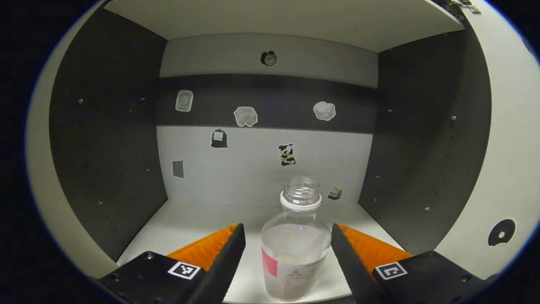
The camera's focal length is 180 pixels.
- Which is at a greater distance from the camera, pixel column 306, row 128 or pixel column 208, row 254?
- Of pixel column 306, row 128 and pixel column 208, row 254, the one farther from the camera is pixel column 306, row 128.
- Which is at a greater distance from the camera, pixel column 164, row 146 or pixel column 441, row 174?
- Of pixel column 164, row 146 and pixel column 441, row 174, the one farther from the camera is pixel column 164, row 146.
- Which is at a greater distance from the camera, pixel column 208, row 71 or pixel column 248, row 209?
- Of pixel column 208, row 71 and pixel column 248, row 209, the one farther from the camera is pixel column 248, row 209.
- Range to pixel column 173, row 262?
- Pixel column 173, row 262 has a depth from the camera of 7.4 centimeters.
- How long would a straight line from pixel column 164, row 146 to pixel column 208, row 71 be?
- The vector from pixel column 164, row 146 to pixel column 208, row 71 has a length of 20.5 centimeters.
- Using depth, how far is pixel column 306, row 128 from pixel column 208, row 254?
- The actual distance between pixel column 306, row 128 and pixel column 208, row 254 is close to 31.2 centimeters.
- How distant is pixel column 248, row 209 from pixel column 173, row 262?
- Taking depth into account, pixel column 173, row 262 and pixel column 248, row 209 are 32.7 centimeters apart.
